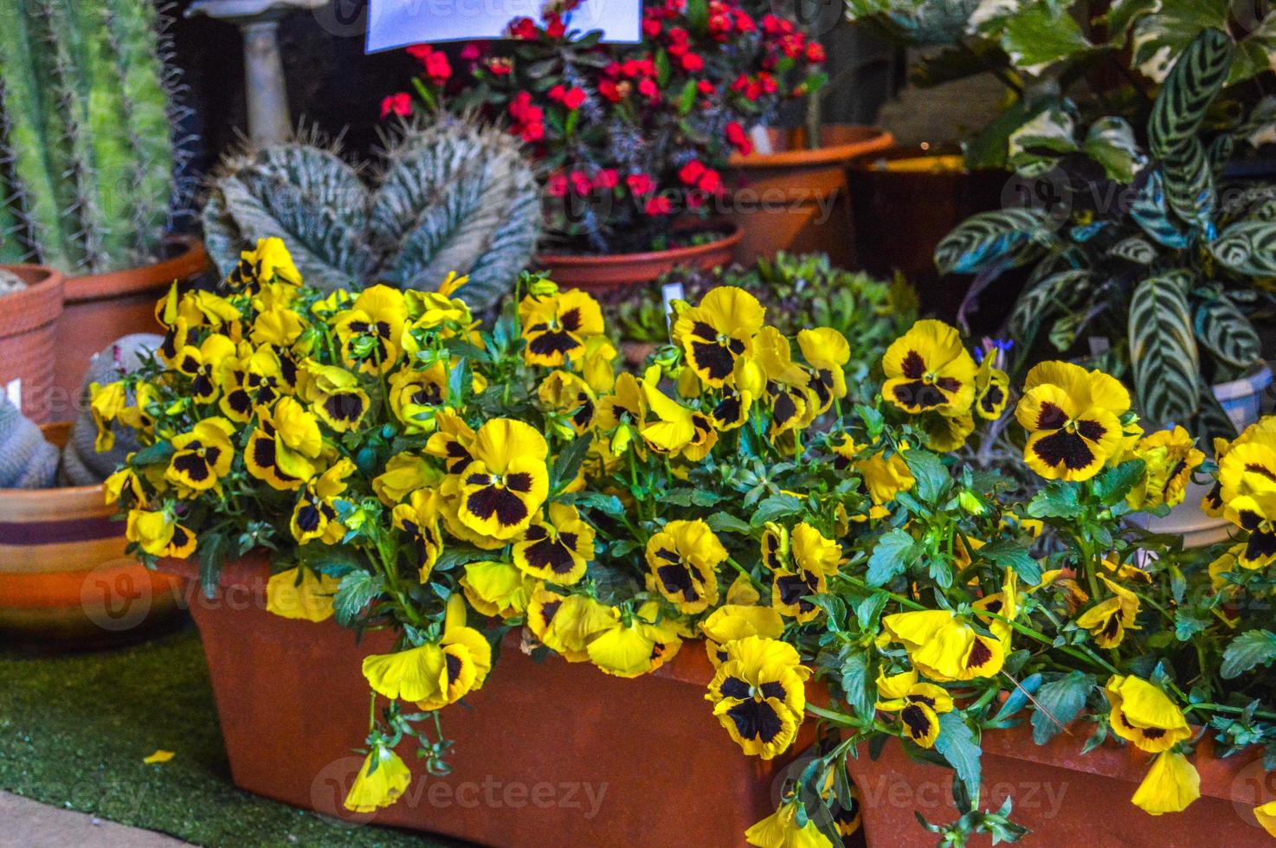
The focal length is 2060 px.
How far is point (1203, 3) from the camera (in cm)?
147.2
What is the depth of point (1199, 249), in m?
1.499
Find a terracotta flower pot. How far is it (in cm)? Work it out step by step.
Position in the image: (498, 731)
Endpoints: (212, 680), (773, 797)
Apparent size = sqrt((773 - 212)**2 + (797 - 680)**2) = 573 px
Actual size ~ 30.0 cm
Depth = focal length * actual size / apparent size = 2060 * 30.0 / 573 = 107.9 cm
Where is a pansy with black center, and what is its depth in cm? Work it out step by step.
Position in the image: (759, 694)
Endpoints: (756, 637), (764, 759)
Apparent size = sqrt((764 - 756)**2 + (759 - 637)**2) = 122 px
Actual size ~ 5.5 cm
Depth = focal length * actual size / apparent size = 2060 * 5.5 / 122 = 92.9 cm
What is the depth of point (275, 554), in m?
1.089
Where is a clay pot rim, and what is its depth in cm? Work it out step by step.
Position in the image: (642, 255)
Endpoints: (532, 266), (742, 237)
Apparent size = sqrt((742 - 532)**2 + (266 - 237)**2) = 212 px
Actual size ~ 17.1 cm
Depth = focal length * actual size / apparent size = 2060 * 17.1 / 212 = 166.2 cm
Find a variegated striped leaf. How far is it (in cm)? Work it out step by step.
Position in the image: (1164, 349)
Endpoints: (1160, 276), (1168, 424)
Apparent size = sqrt((1168 - 1160)**2 + (424 - 276)**2) = 148 px
Actual size ~ 10.3 cm
Depth = focal length * actual size / apparent size = 2060 * 10.3 / 148 = 143.4 cm
